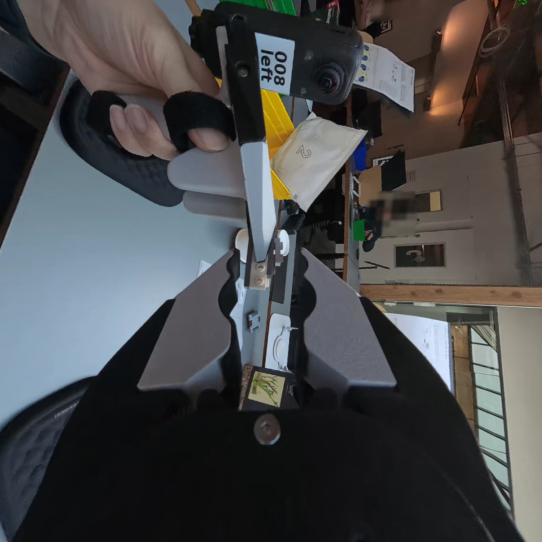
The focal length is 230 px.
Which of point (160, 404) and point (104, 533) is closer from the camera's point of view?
point (104, 533)

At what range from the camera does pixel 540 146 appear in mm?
3778

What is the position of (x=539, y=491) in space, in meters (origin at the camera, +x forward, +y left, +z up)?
(2.715, -3.207, -2.634)

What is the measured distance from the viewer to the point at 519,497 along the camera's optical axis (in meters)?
2.778

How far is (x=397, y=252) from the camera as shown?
4.523 metres

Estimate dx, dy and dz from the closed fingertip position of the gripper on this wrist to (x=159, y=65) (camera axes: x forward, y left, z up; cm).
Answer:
(-2.6, 6.1, 10.2)

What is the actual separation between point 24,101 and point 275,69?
0.881 m

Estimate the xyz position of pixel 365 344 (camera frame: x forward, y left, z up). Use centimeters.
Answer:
(7.4, -3.1, -2.4)

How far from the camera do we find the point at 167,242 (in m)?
0.406

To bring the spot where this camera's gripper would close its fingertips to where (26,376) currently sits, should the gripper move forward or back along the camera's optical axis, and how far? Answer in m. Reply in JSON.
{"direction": "forward", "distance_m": 0.094}

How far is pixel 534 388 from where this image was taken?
2.904 metres

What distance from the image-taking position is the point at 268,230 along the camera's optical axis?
0.133m

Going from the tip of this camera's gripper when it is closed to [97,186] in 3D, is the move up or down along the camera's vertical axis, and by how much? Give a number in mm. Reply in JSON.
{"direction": "up", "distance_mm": 103}

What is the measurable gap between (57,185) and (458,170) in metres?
5.891

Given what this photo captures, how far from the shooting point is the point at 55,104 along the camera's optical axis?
27.3cm

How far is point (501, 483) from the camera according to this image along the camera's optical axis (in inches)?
117.33

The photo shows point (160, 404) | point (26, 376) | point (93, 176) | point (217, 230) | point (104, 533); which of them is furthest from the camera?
point (217, 230)

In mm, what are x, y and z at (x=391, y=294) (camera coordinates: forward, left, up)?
(2699, -1429, -280)

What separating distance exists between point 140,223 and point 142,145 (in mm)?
237

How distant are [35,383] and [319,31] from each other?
426mm

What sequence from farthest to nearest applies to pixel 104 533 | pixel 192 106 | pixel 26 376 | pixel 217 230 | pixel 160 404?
pixel 217 230
pixel 26 376
pixel 192 106
pixel 160 404
pixel 104 533

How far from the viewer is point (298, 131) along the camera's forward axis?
2.146 feet

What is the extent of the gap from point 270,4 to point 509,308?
4366 mm

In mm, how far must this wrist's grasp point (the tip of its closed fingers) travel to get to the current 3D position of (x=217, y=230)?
398

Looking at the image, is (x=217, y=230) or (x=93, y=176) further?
(x=217, y=230)

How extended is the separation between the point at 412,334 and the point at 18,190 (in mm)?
817

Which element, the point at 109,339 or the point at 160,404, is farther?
the point at 109,339
